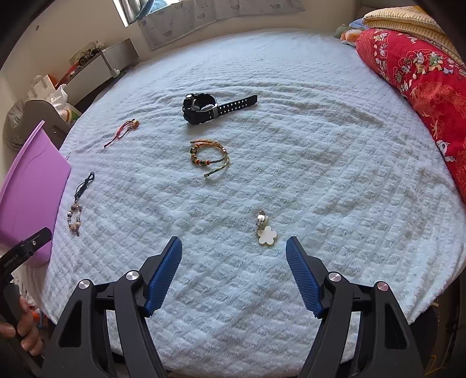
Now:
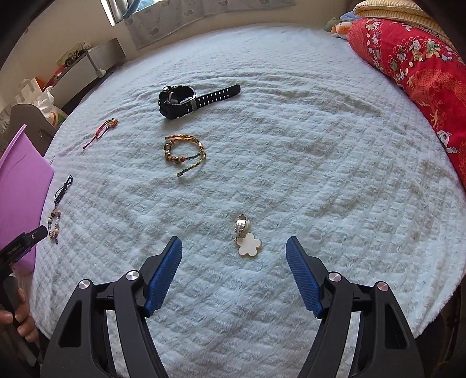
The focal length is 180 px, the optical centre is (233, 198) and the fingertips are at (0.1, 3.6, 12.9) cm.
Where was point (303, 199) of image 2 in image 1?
[312, 200]
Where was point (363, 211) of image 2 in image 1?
[361, 211]
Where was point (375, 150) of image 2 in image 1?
[375, 159]
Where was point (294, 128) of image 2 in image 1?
[305, 138]
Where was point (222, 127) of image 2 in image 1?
[243, 135]
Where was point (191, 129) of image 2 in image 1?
[214, 135]
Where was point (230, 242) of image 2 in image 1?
[251, 233]
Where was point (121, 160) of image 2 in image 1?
[147, 160]
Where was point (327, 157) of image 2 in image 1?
[333, 164]
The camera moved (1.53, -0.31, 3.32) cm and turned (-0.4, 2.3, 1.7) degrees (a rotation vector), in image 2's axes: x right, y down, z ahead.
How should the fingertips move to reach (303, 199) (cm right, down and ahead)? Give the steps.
In image 1: (312, 200)
Lens distortion: small
Without the rotation = (312, 200) rotated by (0.4, -2.3, -1.7) degrees = (304, 197)
Parallax in y = 197 - 199 = -2 px, too small to triangulate
Depth ≈ 15.6 cm
Right of the camera ≈ 6.4 cm
Down from the camera ≈ 0.1 cm
Offset = (right, down, depth) - fingertips = (6.4, 0.1, 15.6) - (0.1, 3.6, 12.9) = (6.3, -3.5, 2.7) cm
Would closing now pinch that exact spot? no
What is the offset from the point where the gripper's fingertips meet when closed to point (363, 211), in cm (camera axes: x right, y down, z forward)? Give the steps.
In image 1: (361, 211)
Lens distortion: too large to triangulate
Depth ≈ 13.7 cm
Right of the camera ≈ 12.3 cm
Down from the camera ≈ 1.2 cm
Offset = (right, down, depth) - fingertips = (12.3, 1.2, 13.7) - (0.1, 3.6, 12.9) = (12.2, -2.4, 0.8) cm
Would closing now pinch that exact spot? no
